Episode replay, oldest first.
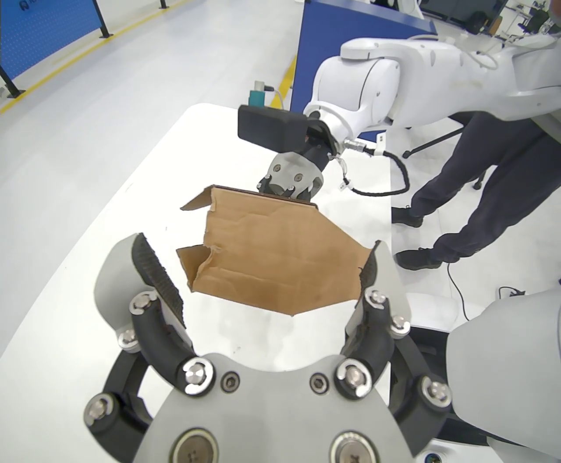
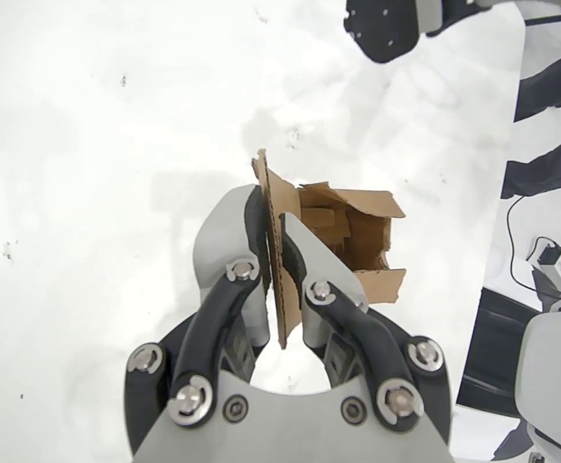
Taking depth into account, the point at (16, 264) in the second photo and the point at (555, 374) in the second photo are 22.1 inches apart.
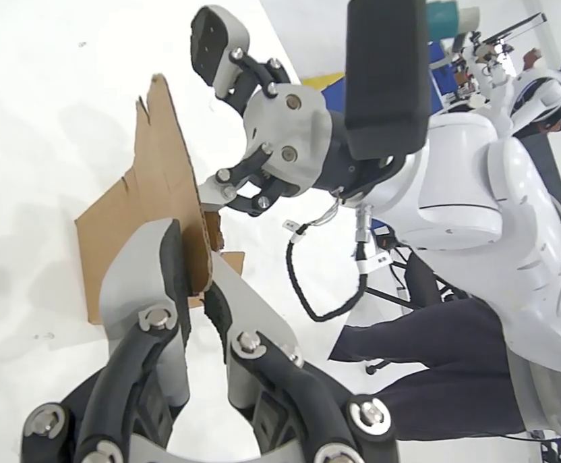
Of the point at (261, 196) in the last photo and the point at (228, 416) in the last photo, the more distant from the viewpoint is the point at (228, 416) in the last photo.
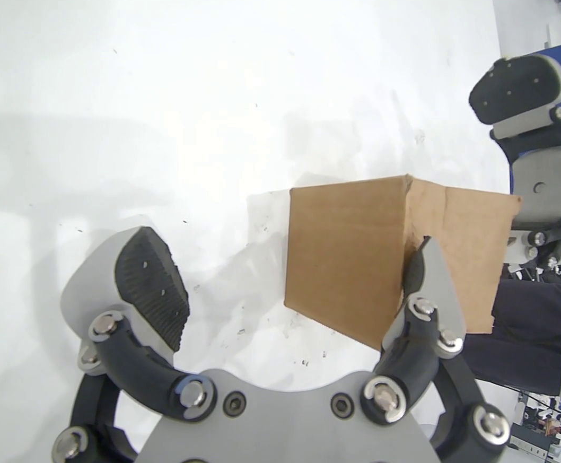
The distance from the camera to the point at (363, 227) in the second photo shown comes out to 7.8 inches.
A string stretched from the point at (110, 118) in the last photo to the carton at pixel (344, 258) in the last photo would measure 5.0 inches.
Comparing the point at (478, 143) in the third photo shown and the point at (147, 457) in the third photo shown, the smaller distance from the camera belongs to the point at (147, 457) in the third photo shown.
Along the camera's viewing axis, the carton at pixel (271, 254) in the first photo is 5.8 inches out.
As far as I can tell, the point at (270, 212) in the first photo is 5.7 inches from the camera.
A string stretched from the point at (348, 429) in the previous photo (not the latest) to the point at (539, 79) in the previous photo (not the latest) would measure 99.2 inches.
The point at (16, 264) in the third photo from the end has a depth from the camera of 8.7 inches.
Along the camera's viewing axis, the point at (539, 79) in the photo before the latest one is 78.1 inches out.
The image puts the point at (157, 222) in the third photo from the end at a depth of 9.8 inches.
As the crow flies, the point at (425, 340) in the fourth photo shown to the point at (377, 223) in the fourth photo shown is 2.2 inches.
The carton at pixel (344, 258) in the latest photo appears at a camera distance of 5.2 inches.
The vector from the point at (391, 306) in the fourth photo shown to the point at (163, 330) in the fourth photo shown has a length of 3.7 inches.
